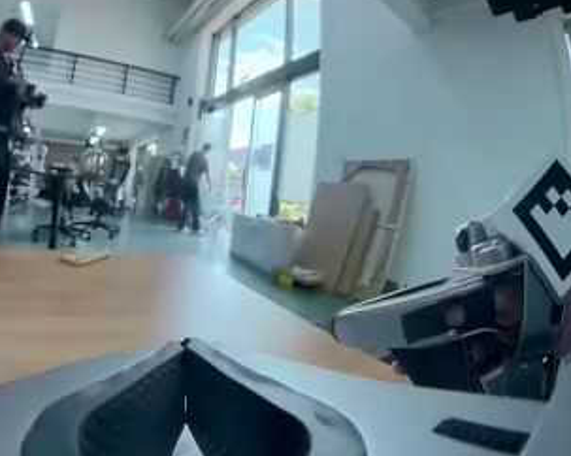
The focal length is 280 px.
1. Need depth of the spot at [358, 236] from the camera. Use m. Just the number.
2.72
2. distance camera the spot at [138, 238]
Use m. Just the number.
3.10
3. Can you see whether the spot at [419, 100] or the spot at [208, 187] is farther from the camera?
spot at [208, 187]
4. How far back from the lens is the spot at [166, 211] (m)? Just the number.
4.83
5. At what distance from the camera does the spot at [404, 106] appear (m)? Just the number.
2.54
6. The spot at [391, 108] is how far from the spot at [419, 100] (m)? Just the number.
0.27
